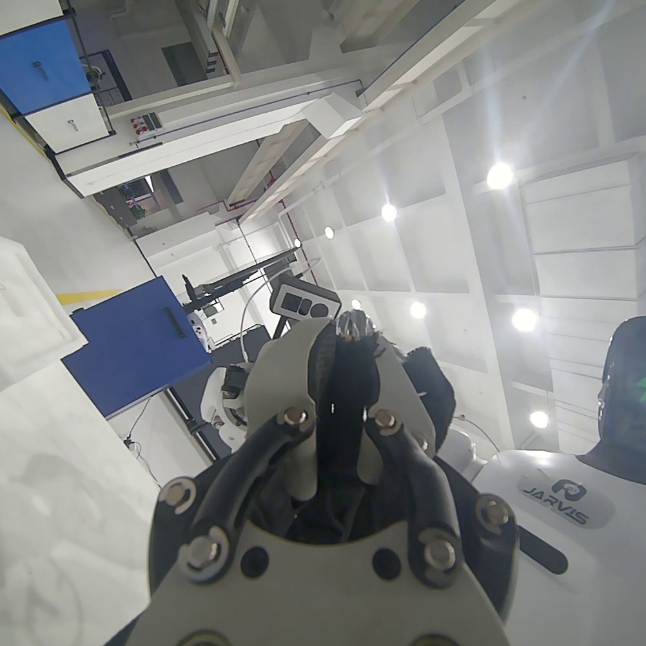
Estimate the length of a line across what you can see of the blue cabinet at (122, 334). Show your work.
Actual size ≈ 40.6 cm
Opposite edges: (105, 301), (154, 393)
Apparent size = √((154 − 105)² + (393 − 301)²) = 104 px
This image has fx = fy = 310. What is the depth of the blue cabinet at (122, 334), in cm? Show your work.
Depth = focal length × actual size / apparent size = 310 × 40.6 / 104 = 121.0 cm
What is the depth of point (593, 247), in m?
2.70
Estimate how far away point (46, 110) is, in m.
3.03
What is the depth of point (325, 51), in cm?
379.9
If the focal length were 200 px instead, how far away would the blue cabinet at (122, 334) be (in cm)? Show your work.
Depth = focal length × actual size / apparent size = 200 × 40.6 / 104 = 78.1 cm
